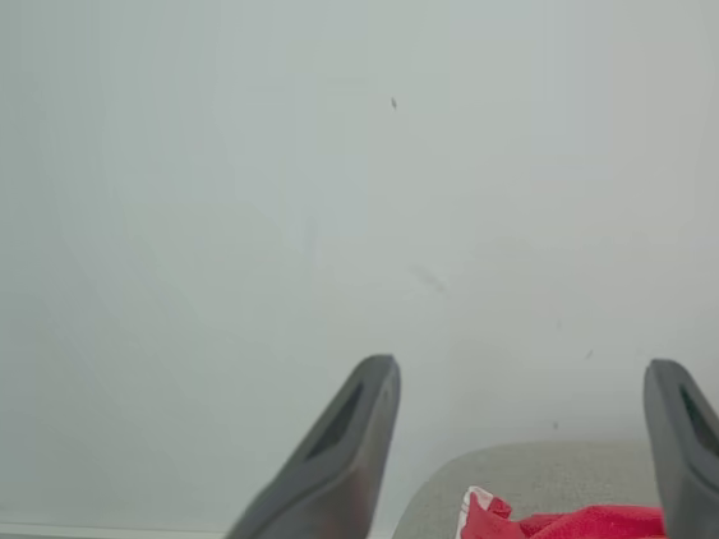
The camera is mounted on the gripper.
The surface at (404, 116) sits 47 centimeters from the camera.
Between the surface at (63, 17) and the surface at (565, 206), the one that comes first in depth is the surface at (565, 206).
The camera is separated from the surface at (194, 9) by 50 centimeters.
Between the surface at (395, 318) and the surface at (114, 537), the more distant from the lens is the surface at (114, 537).
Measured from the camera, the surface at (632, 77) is 41 centimeters away.
